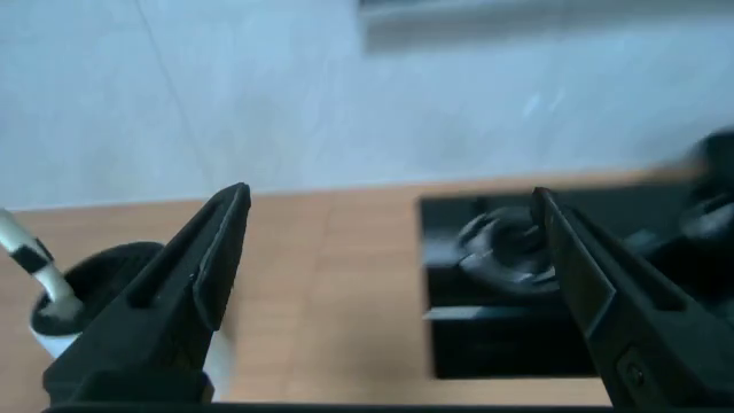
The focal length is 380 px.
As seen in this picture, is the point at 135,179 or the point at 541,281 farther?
the point at 135,179

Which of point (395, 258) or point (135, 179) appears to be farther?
point (135, 179)

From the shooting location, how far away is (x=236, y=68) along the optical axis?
0.74 metres

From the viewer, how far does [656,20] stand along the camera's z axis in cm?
64.9

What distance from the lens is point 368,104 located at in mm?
762

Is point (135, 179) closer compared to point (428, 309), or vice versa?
point (428, 309)

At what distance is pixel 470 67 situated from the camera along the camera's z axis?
2.326 ft

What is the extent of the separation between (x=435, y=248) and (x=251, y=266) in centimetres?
33.8

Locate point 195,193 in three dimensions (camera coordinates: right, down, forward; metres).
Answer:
(-0.421, -0.030, 0.927)

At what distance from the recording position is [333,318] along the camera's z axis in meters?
0.58

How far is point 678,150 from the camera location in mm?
789

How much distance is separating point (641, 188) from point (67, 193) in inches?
52.67

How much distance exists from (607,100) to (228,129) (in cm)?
77.7

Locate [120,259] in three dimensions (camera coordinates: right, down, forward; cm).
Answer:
(-28.7, 6.4, 43.7)

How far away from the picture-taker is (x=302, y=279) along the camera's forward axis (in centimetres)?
65.5

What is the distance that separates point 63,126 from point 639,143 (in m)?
1.26

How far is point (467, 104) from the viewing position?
29.64 inches

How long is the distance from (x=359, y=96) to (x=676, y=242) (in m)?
0.61

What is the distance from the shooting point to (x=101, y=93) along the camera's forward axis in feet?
2.59

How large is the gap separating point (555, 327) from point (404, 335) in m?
0.21

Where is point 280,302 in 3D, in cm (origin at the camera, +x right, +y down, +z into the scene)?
(-14.1, 15.9, 61.6)
